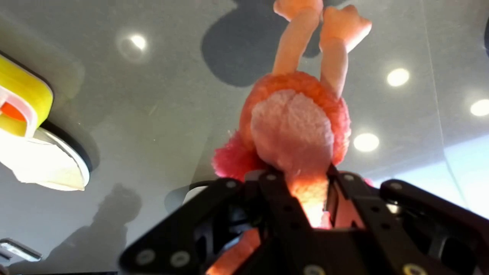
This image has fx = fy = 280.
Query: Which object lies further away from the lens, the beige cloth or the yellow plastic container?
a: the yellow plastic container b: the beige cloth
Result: b
